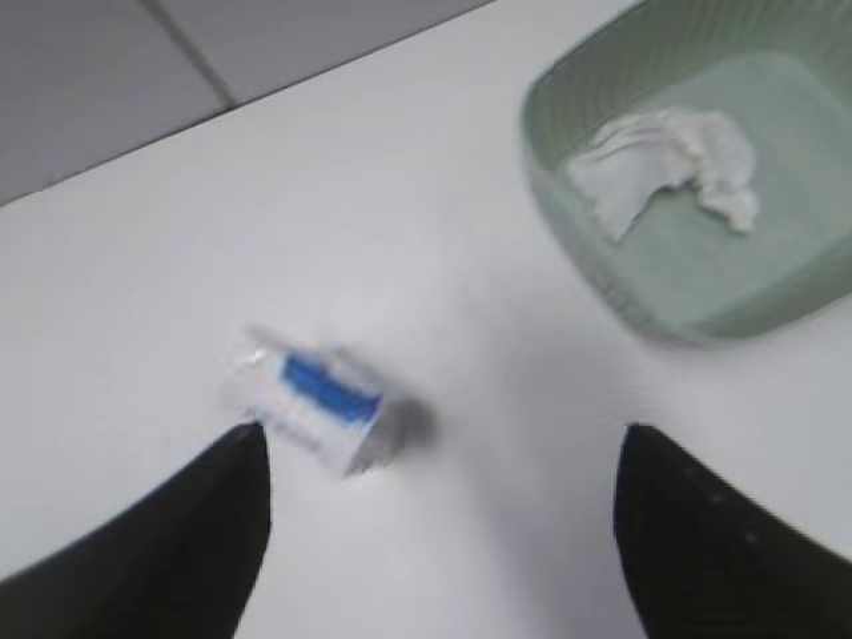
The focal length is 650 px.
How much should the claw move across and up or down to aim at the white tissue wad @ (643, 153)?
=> 12.1 centimetres to the right; 1.7 centimetres up
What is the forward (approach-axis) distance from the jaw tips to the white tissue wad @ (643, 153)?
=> roughly 28.7 centimetres
